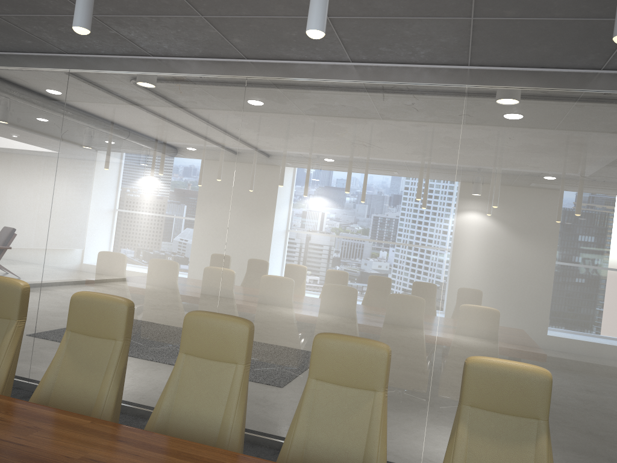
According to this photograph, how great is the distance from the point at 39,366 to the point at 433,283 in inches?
160

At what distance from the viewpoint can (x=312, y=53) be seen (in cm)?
462

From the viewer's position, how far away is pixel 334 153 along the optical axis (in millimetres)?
4776

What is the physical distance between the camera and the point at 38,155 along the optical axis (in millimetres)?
5623

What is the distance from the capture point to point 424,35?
3.96 metres

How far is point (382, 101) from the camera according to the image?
15.4 feet

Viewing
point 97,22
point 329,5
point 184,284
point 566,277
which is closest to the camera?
point 329,5

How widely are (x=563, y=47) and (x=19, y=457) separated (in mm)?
4116

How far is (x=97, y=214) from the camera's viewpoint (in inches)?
213

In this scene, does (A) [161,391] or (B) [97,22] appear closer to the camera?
(B) [97,22]

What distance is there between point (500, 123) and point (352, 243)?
1583 millimetres

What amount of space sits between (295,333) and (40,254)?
9.40ft

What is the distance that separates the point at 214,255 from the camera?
504cm

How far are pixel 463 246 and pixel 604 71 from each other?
174 cm

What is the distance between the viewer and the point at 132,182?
17.4 feet

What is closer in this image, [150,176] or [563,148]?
[563,148]

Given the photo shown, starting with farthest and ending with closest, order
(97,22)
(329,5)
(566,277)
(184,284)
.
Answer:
1. (184,284)
2. (97,22)
3. (566,277)
4. (329,5)

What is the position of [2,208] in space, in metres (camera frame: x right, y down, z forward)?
(-3.28, -0.25, 5.72)

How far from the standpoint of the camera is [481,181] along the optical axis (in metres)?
4.43

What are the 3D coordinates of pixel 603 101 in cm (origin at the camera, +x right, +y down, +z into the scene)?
(233, -102, 421)

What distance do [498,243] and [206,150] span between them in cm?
278

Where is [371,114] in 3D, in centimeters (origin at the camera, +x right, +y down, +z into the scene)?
(55, -103, 470)

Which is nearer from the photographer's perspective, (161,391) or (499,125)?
(499,125)
